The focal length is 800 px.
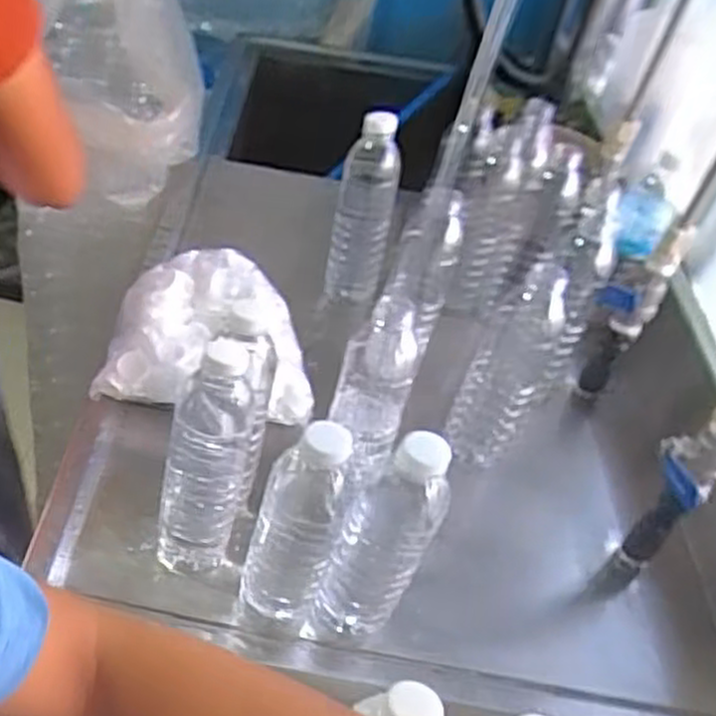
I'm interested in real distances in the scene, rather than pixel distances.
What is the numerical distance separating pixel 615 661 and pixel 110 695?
0.523 metres

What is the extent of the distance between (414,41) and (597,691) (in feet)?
5.255

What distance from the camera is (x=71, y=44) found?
1493mm

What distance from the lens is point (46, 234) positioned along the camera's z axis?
4.045ft

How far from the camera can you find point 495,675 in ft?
2.159

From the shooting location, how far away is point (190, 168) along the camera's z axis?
1.290 meters

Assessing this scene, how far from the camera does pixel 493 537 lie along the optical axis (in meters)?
0.841

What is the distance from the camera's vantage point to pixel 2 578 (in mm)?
297

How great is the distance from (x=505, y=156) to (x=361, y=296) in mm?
218

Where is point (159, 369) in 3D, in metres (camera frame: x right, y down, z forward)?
(-0.203, 0.012, 0.801)

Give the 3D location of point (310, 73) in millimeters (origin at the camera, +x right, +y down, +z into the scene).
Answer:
(-123, -570, 1835)

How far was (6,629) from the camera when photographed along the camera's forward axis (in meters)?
0.282

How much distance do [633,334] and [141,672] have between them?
74.8 centimetres

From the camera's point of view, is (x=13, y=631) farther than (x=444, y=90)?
No

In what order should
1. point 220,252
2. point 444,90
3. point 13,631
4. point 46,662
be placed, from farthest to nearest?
point 444,90
point 220,252
point 46,662
point 13,631

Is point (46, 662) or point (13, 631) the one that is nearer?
point (13, 631)

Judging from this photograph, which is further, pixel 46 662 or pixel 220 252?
pixel 220 252

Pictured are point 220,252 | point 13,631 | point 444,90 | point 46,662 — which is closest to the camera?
point 13,631

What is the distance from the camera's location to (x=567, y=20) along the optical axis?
65.78 inches

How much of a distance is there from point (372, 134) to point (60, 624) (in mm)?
754

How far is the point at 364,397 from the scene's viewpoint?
748mm

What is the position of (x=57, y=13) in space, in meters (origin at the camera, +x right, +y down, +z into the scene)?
(-0.538, -0.592, 1.470)
